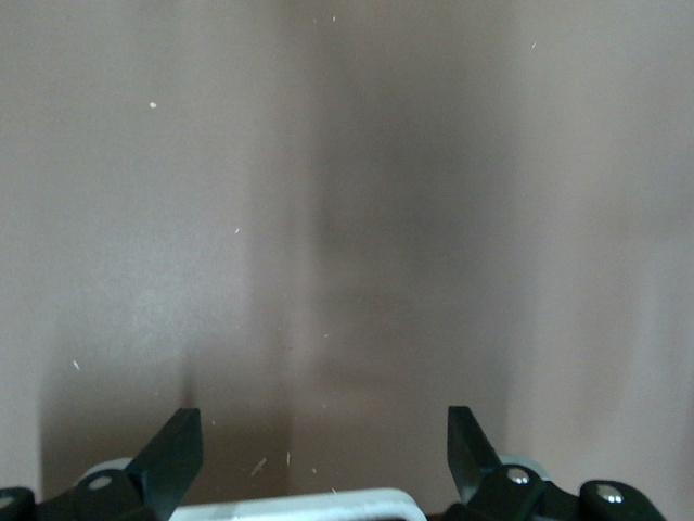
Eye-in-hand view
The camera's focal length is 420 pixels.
Only counting the approach direction, the handle located at <293, 505> is forward of the fingertip plane by 27 mm.
With respect to the fingers, the handle located at <293, 505> is located on the left.
